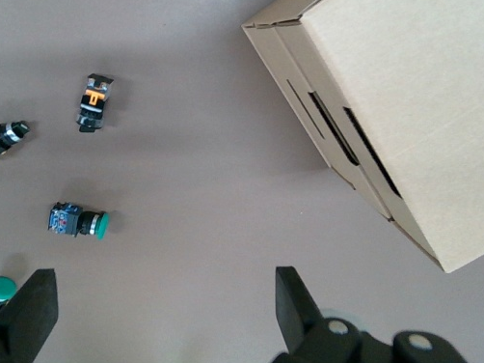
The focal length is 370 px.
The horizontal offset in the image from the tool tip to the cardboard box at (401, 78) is 6in right.
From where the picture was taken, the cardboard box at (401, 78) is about 10in away.
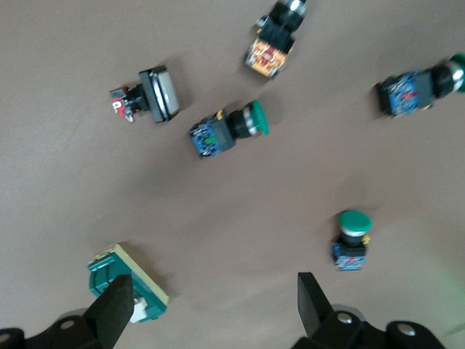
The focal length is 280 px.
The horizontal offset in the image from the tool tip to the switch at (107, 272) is 6in left.
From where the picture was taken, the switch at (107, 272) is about 14in away.
